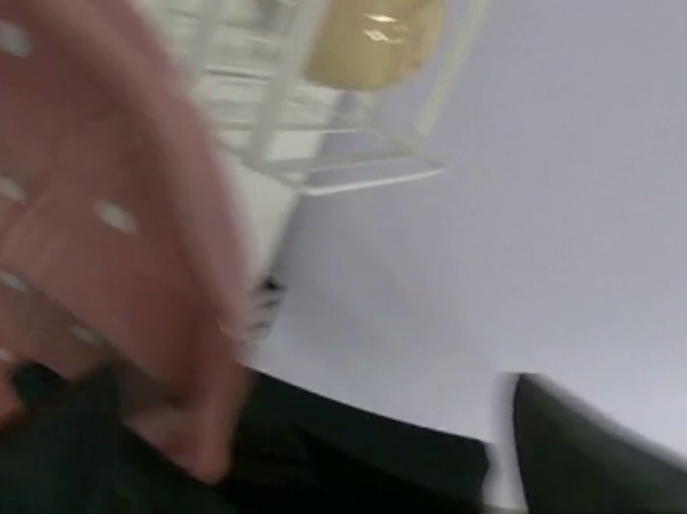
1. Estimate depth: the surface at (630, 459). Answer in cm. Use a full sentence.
The depth of the surface at (630, 459) is 9.7cm.
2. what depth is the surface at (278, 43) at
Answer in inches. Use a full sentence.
In camera coordinates, the surface at (278, 43) has a depth of 22.4in.
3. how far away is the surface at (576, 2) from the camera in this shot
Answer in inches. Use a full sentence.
The estimated depth of the surface at (576, 2) from the camera is 26.7in.
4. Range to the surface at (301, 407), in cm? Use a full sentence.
The surface at (301, 407) lies at roughly 20.8cm from the camera.
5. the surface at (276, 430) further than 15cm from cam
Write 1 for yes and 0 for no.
1
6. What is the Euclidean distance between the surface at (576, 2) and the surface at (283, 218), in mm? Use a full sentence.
The distance separating the surface at (576, 2) and the surface at (283, 218) is roughly 338mm.
